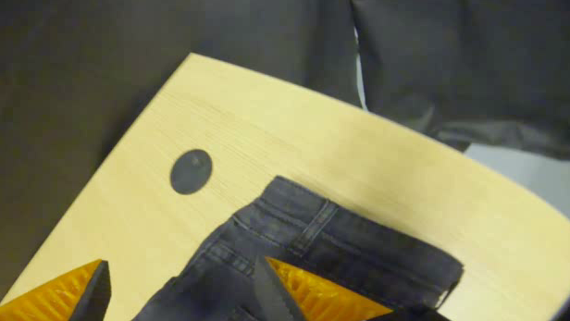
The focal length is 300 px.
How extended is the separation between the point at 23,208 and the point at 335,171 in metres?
0.372

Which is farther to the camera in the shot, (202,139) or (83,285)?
(202,139)

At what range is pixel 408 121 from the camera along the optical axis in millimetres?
897

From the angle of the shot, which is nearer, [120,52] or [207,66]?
[120,52]

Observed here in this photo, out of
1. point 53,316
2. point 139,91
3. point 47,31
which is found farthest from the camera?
point 139,91

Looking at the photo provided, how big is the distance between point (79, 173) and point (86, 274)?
0.282m

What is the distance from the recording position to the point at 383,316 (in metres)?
0.089

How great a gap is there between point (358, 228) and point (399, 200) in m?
0.041

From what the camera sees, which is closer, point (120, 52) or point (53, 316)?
point (53, 316)

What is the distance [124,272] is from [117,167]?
0.156m

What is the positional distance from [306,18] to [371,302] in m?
0.471

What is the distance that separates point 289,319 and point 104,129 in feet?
1.126

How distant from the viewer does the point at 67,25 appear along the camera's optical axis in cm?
21.8

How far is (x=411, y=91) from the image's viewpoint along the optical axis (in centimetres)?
78.3

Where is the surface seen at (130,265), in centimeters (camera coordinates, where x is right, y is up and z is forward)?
(-15.2, -12.9, 26.2)

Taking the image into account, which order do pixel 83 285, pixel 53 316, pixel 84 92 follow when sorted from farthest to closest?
pixel 84 92
pixel 83 285
pixel 53 316

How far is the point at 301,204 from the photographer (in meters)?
0.234

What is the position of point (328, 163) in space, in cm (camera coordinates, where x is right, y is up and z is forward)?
(3.7, -0.3, 25.2)

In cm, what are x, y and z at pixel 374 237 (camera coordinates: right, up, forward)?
(6.9, -6.2, 20.6)

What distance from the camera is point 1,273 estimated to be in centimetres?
26.2

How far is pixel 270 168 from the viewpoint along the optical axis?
0.873ft

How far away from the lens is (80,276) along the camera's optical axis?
0.104 meters

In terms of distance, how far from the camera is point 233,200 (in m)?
0.262
